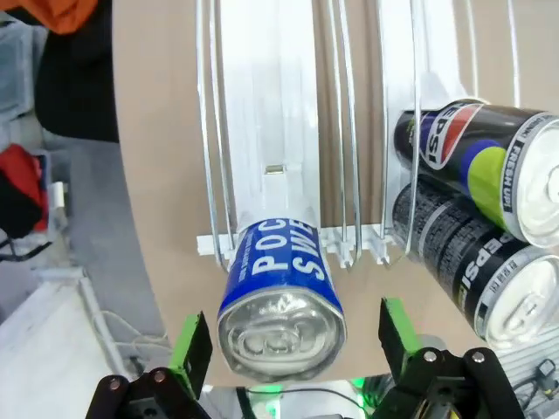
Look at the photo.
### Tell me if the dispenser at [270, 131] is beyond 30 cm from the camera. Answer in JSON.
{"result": false}

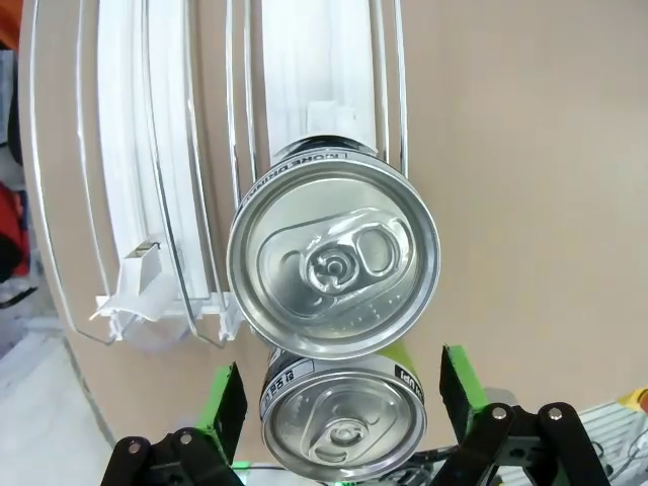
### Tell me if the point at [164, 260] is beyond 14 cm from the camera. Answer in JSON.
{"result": true}

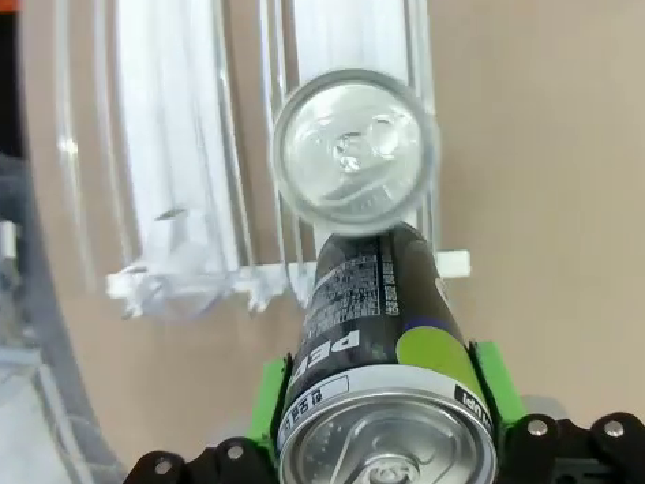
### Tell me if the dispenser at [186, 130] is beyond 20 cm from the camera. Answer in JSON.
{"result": true}

